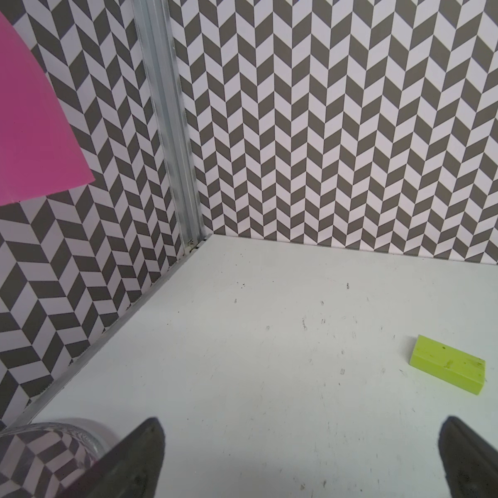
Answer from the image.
[request] Work out how far the gripper fingertips are from the lime block. No need to be exact.
[reply] 22cm
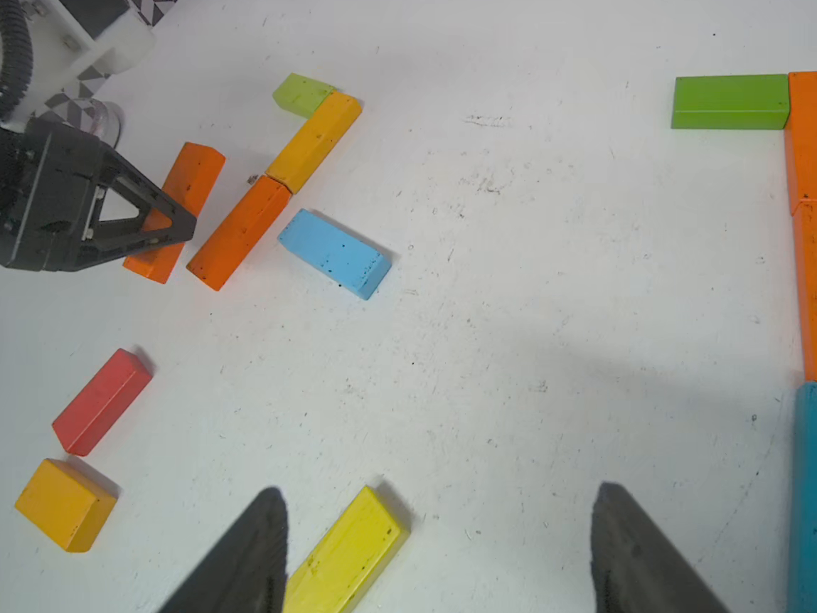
[request] Work out how far the gripper fingertips are from the green block. No need to be exact.
[reply] 29cm
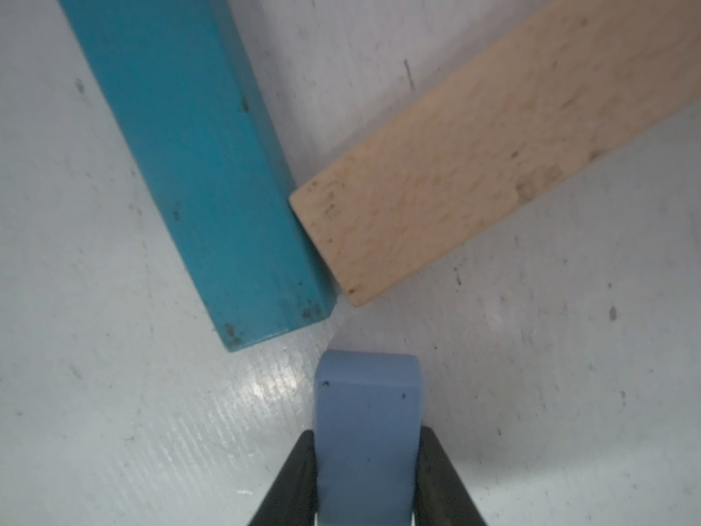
[request] Work out how far the gripper fingertips are from the pale blue block at (366,391). No need to be exact.
[reply] 3cm
